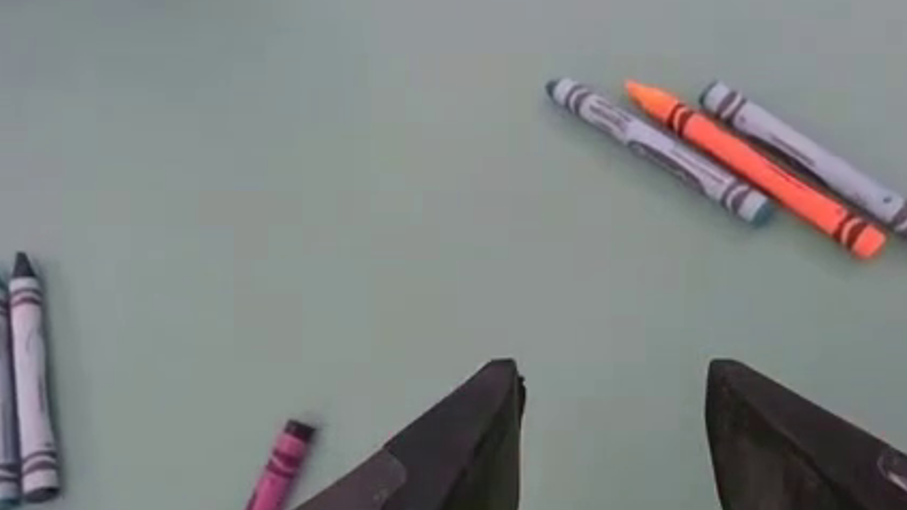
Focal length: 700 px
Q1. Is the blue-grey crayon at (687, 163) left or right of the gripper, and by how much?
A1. 3.4 centimetres to the right

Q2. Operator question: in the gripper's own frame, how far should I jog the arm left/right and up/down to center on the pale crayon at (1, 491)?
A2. 19.5 centimetres to the left, 9.2 centimetres down

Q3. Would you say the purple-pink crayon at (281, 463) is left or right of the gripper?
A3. Left

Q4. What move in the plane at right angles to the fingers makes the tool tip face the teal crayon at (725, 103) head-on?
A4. 4.7 centimetres to the right, 3.1 centimetres up

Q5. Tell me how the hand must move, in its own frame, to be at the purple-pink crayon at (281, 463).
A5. 9.4 centimetres to the left, 7.4 centimetres down, 8.7 centimetres forward

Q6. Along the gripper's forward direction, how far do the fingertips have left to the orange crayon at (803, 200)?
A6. 11.4 centimetres

